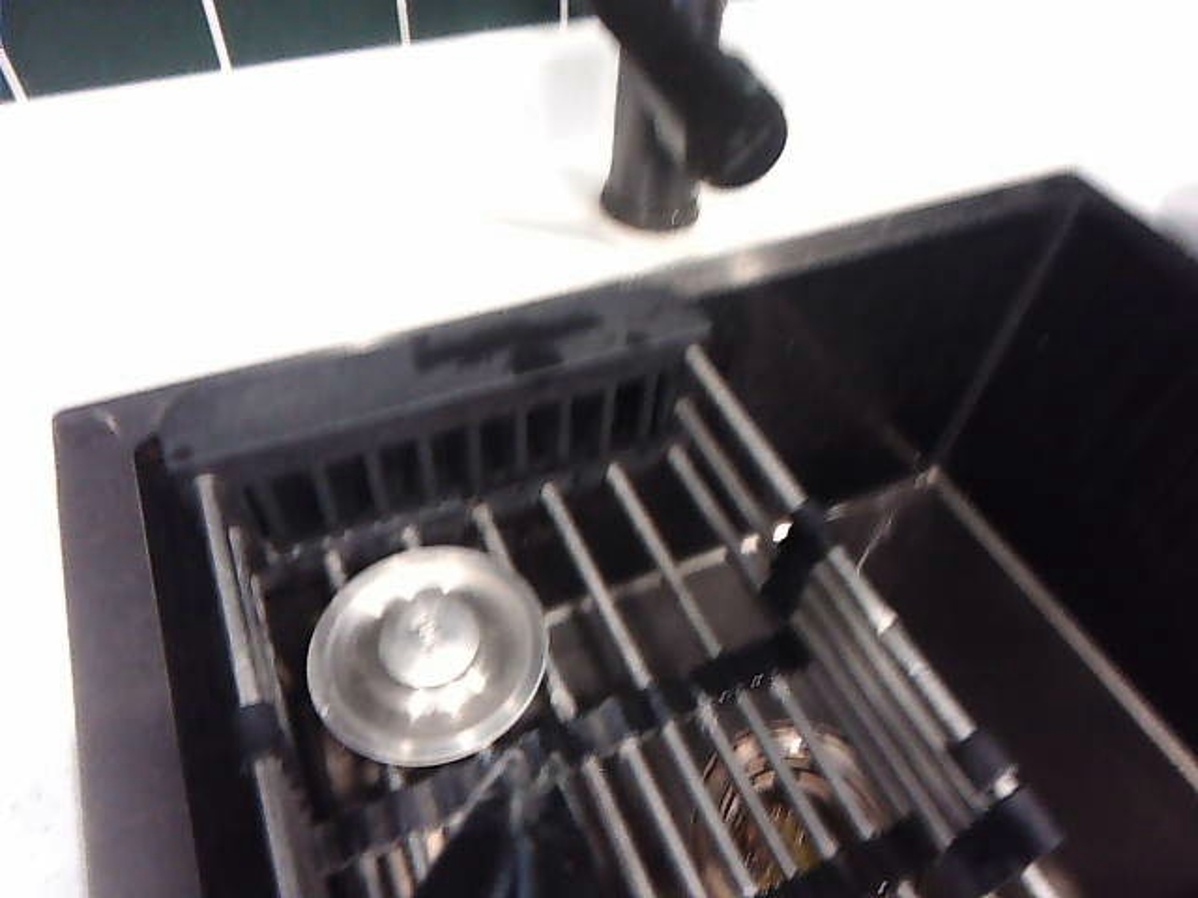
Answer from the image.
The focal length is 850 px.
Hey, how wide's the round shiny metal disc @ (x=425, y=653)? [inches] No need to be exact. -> From the image, the width of the round shiny metal disc @ (x=425, y=653) is estimated at 3 in.
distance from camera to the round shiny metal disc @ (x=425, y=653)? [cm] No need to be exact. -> The round shiny metal disc @ (x=425, y=653) sits 31 cm from the camera.
